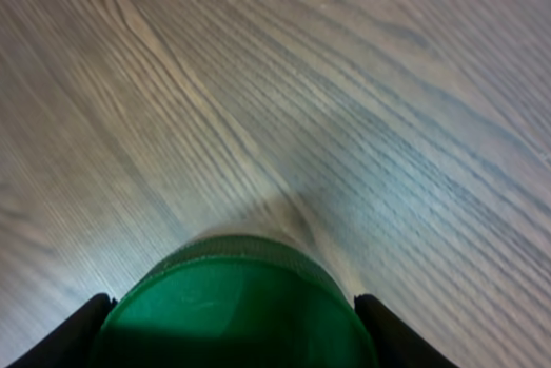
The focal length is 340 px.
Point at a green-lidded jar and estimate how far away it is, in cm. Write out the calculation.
Position in the image: (236, 312)
Endpoints: (116, 306), (350, 307)
Span in pixels = √((350 - 116)² + (307 - 306)²) = 234 px
Real span ≈ 5.0 cm
Depth = focal length × real span / span in pixels = 340 × 5.0 / 234 = 7.3 cm
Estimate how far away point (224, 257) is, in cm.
7.3
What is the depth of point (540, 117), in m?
0.193
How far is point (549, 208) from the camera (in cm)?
19.3
